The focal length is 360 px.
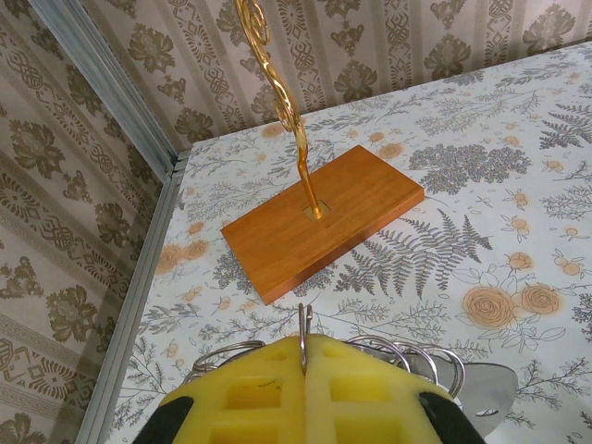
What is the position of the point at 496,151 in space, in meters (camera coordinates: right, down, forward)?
(0.234, -0.085, 0.425)

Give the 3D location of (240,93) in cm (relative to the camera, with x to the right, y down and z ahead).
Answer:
(-9.5, -21.0, 58.7)

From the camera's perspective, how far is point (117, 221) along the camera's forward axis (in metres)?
0.53

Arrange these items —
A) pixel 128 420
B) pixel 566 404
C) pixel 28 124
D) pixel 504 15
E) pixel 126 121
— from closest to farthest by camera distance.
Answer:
pixel 566 404, pixel 128 420, pixel 28 124, pixel 504 15, pixel 126 121

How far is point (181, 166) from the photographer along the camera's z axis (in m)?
0.63

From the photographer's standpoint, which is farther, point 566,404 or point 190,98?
point 190,98

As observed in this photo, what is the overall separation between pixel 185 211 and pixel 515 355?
1.389 ft

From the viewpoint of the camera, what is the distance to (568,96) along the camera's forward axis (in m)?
0.45

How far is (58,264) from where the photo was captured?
412 mm

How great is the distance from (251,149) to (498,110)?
0.35m

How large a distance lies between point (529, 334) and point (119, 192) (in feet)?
1.77

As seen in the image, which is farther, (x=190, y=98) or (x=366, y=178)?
(x=190, y=98)

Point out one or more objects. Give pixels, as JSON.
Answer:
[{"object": "keyring", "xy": [427, 355]}]

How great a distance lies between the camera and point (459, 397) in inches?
10.51

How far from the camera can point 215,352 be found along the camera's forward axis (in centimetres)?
34.3

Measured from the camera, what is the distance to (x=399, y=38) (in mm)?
526

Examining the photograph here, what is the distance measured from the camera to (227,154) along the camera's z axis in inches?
22.87

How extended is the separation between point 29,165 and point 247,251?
0.865 ft
